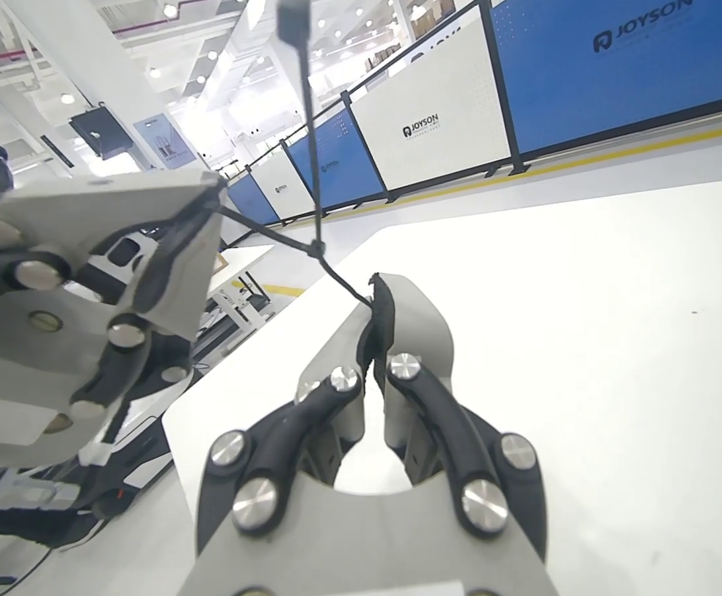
Compute the norm of the vector from the spot at pixel 619,333 to the spot at pixel 302,207. Use feet.
13.5 feet.
Tell me how far into the scene the spot at pixel 260,53 sits, measured from the camera. Use feet.
16.5 feet.
Can you tell how far the spot at pixel 619,333 is from the camera in feet?
0.8 feet.
